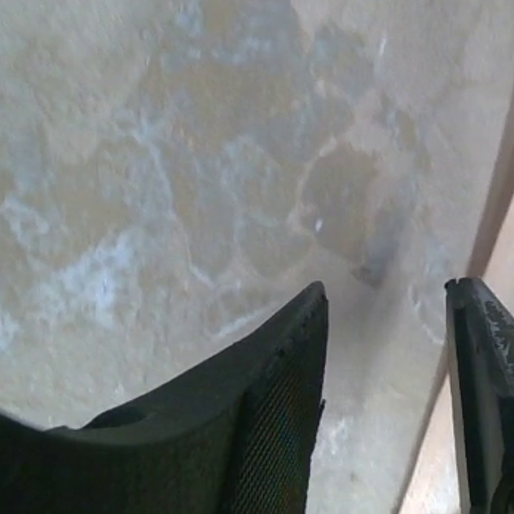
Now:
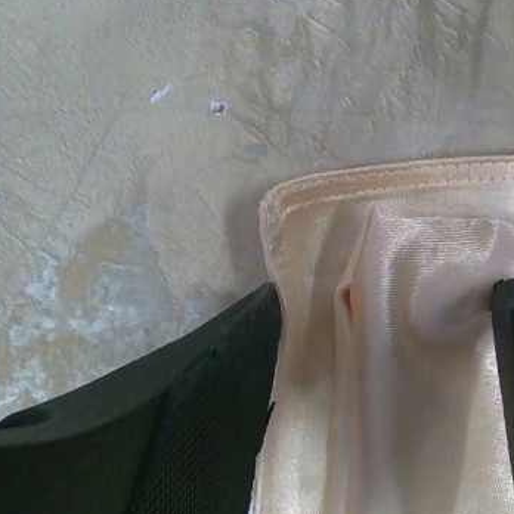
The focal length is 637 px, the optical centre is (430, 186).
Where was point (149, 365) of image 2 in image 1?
on the gripper
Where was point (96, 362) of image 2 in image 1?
[236, 92]
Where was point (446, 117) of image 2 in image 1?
out of view
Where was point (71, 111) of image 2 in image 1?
out of view
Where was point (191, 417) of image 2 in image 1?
on the gripper
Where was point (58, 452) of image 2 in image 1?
on the gripper
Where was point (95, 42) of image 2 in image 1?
out of view
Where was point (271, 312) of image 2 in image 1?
on the gripper
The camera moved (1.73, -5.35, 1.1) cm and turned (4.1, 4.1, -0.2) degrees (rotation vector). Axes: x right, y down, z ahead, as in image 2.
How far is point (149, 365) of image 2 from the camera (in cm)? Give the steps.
In image 1: it moves with the camera, so can't triangulate
Estimated depth ≈ 9.5 cm
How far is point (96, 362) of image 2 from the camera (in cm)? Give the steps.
In image 1: (236, 92)
Lens distortion: small
Without the rotation = (236, 92) rotated by (-4.1, -4.1, 0.2) degrees = (187, 136)
Parallax in y = 136 − 362 = -226 px
Pixels from centre = 136 − 186 = -50 px
Depth = (focal length × move down − pixels from centre × move ahead) / parallax = (637 × (-5.35) − (-50) × 1.1) / (-226) = (-3407.95 − (-55)) / (-226) = -3352.95 / (-226) = 14.8 cm
